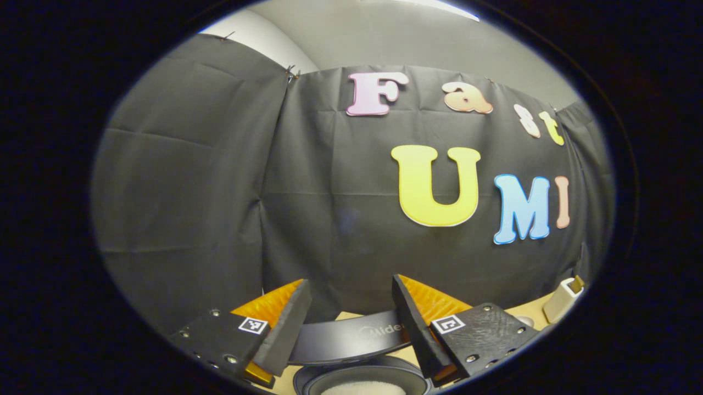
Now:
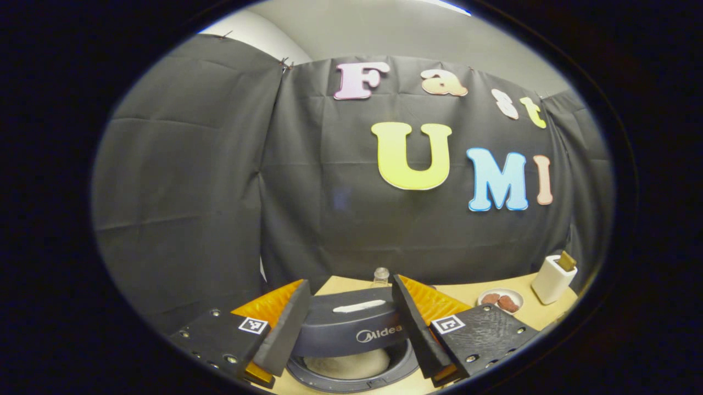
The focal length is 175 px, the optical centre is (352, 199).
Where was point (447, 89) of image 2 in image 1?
[472, 106]
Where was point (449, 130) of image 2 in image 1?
[478, 155]
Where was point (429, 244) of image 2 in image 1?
[450, 283]
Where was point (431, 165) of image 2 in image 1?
[458, 198]
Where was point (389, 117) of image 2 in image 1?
[410, 138]
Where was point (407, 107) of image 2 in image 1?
[430, 127]
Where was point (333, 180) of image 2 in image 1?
[346, 214]
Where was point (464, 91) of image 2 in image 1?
[489, 108]
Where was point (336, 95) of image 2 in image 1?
[349, 110]
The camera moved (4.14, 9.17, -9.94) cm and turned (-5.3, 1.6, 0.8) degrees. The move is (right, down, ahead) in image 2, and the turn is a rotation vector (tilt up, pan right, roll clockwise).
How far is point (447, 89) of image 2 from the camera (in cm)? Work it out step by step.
Match in image 1: (472, 106)
Lens distortion: too large to triangulate
Estimated depth ≈ 63.7 cm
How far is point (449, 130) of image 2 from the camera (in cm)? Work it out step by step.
Match in image 1: (478, 155)
Lens distortion: too large to triangulate
Estimated depth ≈ 62.6 cm
